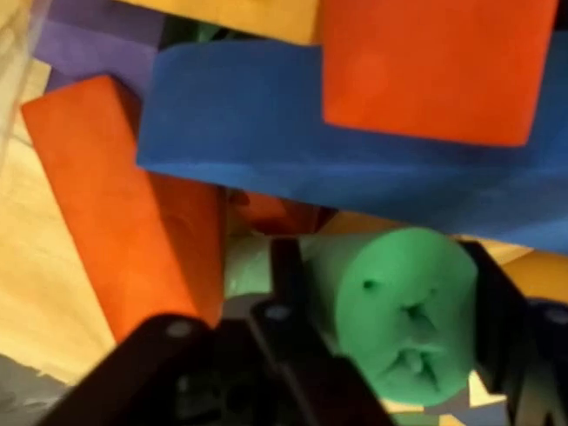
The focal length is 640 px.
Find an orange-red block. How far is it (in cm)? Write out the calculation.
Pixel: (443, 22)
Edges: (321, 4), (552, 24)
Apparent size = √((552 − 321)² + (24 − 4)²) = 232 px
True size ≈ 3.6 cm
Depth = focal length × true size / apparent size = 640 × 3.6 / 232 = 9.9 cm
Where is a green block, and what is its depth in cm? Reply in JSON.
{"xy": [408, 308], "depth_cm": 14.3}
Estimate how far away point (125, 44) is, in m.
0.182
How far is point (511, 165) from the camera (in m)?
0.138
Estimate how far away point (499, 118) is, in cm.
10.4
